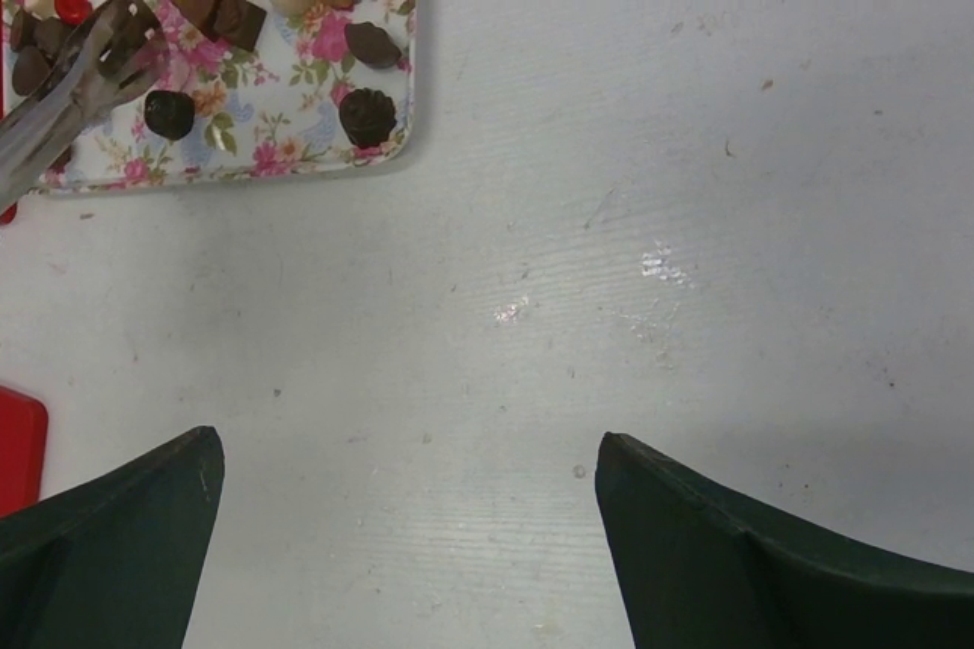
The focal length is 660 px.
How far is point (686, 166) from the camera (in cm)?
28.4
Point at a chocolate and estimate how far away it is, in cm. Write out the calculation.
Location: (366, 112)
Edges: (367, 89), (367, 147)
Size in pixels = 147 - 89 = 58 px
True size ≈ 2.8 cm
Distance from the camera = focal length × true size / size in pixels = 660 × 2.8 / 58 = 31.9 cm
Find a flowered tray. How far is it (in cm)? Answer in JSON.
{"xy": [268, 94], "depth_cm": 36.2}
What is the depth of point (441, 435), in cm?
33.5
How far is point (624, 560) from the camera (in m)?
0.129
